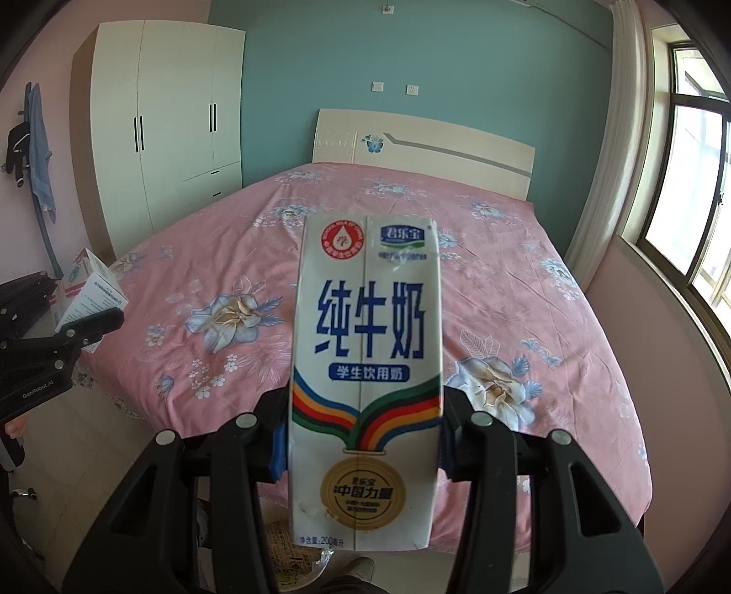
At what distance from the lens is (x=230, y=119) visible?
2052mm

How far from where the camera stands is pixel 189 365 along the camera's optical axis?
1.617 ft

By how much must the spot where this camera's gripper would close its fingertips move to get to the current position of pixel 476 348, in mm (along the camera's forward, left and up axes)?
(471, -260, -77)

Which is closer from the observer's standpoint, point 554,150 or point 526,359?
point 526,359

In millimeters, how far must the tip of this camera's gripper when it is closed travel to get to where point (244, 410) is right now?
397

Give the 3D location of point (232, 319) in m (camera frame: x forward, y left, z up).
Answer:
(0.610, 0.305, -0.048)

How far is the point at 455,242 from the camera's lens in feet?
3.523

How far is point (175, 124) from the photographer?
4.935ft

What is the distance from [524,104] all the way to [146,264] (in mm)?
2510

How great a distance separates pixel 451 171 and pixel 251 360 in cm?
202.0

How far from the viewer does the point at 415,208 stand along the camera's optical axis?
4.509 ft

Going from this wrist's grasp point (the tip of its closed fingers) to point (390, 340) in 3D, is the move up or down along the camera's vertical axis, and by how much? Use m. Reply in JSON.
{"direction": "up", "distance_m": 0.024}

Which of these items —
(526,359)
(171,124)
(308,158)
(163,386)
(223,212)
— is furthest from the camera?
(308,158)

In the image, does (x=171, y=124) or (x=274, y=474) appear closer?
(x=274, y=474)

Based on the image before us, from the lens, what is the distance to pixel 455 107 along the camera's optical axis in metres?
1.692

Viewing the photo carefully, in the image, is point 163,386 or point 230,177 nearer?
point 163,386

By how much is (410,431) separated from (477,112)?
7.619 ft

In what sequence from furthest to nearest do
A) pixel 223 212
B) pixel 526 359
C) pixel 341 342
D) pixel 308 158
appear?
1. pixel 308 158
2. pixel 223 212
3. pixel 526 359
4. pixel 341 342

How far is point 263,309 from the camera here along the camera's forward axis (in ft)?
2.151

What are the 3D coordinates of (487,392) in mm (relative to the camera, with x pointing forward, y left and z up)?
(514, -258, -191)

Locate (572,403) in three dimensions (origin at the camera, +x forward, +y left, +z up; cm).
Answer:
(46.9, -47.6, -23.6)

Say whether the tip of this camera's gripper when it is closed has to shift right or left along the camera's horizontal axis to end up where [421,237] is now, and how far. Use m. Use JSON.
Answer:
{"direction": "right", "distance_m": 0.019}

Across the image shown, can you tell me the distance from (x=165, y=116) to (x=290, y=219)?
1.592 metres

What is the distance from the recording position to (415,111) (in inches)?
71.23

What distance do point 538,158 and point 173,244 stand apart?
242.0cm

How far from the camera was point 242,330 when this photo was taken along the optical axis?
0.584 meters

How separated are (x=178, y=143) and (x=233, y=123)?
707 mm
